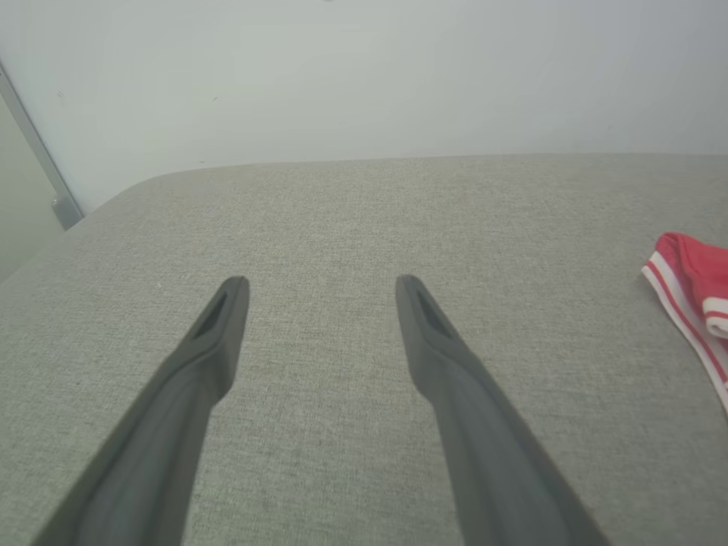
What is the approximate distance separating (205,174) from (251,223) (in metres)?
0.185

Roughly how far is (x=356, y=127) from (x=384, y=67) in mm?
104

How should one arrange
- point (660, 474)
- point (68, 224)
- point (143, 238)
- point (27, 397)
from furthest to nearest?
point (68, 224), point (143, 238), point (27, 397), point (660, 474)

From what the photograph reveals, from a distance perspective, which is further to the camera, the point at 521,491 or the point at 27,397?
the point at 27,397

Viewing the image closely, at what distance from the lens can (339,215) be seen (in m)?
0.330

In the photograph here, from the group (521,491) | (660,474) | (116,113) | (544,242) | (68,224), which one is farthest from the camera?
(68,224)

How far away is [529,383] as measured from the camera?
0.194 m

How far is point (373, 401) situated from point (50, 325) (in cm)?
24.4

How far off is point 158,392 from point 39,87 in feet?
2.952

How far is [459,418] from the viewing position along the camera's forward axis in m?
0.071

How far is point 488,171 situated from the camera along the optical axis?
39.1cm

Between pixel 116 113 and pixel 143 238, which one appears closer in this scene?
pixel 143 238

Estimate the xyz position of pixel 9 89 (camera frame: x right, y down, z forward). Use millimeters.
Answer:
(-686, -355, 626)

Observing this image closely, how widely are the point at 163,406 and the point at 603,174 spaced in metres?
0.416

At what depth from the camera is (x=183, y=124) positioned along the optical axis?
2.138ft

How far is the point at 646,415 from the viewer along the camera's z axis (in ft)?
0.582

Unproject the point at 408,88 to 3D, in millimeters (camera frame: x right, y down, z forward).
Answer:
(69, -289, 572)

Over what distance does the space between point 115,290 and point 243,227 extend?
116 mm

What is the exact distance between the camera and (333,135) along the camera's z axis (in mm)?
634

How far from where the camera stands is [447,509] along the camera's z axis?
157mm

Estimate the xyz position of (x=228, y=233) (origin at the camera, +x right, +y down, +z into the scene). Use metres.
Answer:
(-0.122, -0.036, 0.323)

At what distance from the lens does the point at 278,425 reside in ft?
0.602

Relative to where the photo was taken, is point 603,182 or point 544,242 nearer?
point 544,242
